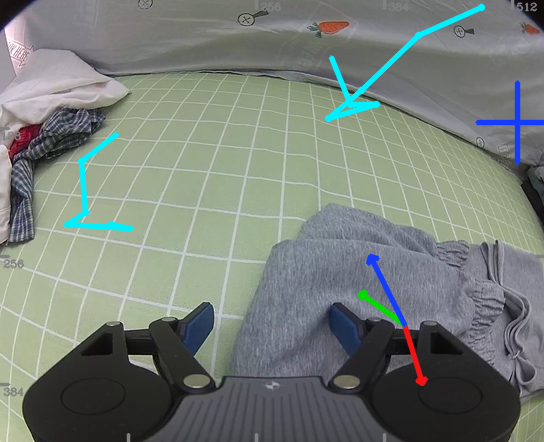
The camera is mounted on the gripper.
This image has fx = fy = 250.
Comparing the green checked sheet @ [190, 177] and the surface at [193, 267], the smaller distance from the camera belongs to the surface at [193, 267].
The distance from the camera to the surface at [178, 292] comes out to 184 mm.
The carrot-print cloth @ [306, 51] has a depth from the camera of 353 mm.
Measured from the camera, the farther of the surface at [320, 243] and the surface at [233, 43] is the surface at [233, 43].
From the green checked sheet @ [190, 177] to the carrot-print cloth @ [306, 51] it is 336 mm.
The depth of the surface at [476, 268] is 230 mm.
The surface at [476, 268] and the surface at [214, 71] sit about 518 mm from each other.
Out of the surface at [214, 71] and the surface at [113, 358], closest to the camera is the surface at [113, 358].
